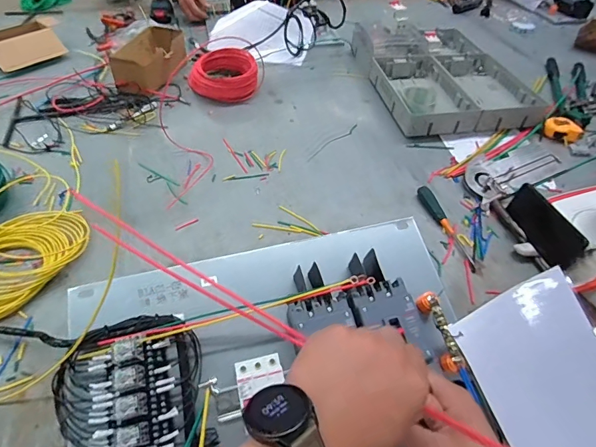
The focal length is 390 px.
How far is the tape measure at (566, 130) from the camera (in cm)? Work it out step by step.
Opposite edges: (544, 122), (582, 137)
True span across the line of sight ≈ 9.8 cm
Span in the image = √((582 − 544)² + (137 − 122)²) = 41 px
Depth = focal length × true span / span in the image = 390 × 9.8 / 41 = 93.2 cm
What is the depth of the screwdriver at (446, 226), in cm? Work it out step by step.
Opposite edges: (417, 188), (475, 267)
True span across the line of sight ≈ 18.1 cm
Span in the image = √((475 − 417)² + (267 − 188)²) = 98 px
Depth = focal length × true span / span in the image = 390 × 18.1 / 98 = 72.0 cm
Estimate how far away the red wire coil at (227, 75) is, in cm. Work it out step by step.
Opposite edges: (187, 78), (259, 78)
True span across the line of sight ≈ 19.2 cm
Span in the image = 259 − 187 = 72 px
Depth = focal length × true span / span in the image = 390 × 19.2 / 72 = 104.0 cm
